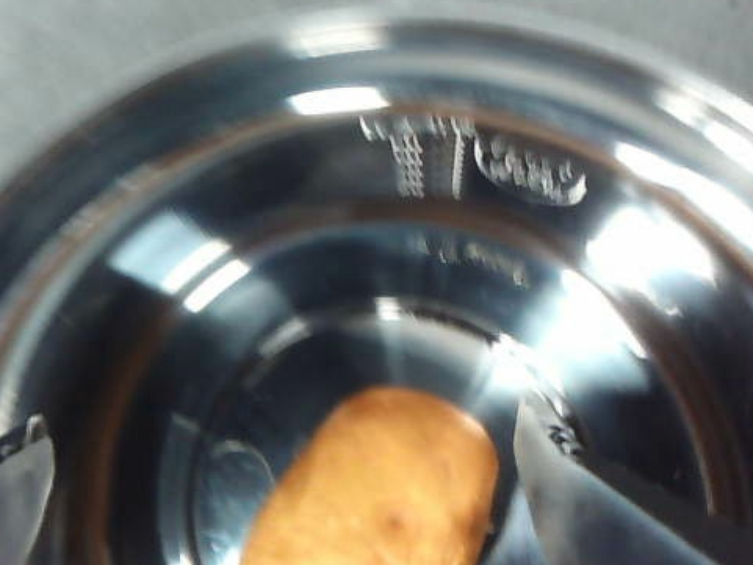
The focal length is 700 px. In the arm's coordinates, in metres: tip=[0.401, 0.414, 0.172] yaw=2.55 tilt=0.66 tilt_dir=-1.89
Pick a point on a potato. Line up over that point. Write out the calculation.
Potato: pixel (378, 515)
Going straight down, the gripper lands at: (324, 451)
Gap right in the picture ≈ 0.014 m
Gap up in the picture ≈ -0.016 m
Picture right, in the arm's axes = (cos(yaw), sin(yaw)) = (cos(2.55), sin(2.55)) = (-0.830, 0.558)
Picture up, in the arm's axes = (-sin(yaw), cos(yaw)) = (-0.558, -0.830)
Move = gap right · picture right + gap up · picture up = 0.014 · (-0.830, 0.558) + (-0.016) · (-0.558, -0.830) = (-0.003, 0.021) m
New position = tip + move = (0.401, 0.414) + (-0.003, 0.021) = (0.398, 0.435) m
Length of the move = √((-0.003)² + 0.021²) = 0.021 m
Already lined up (within 0.02 m)? 0.021 ≥ 0.02, so no
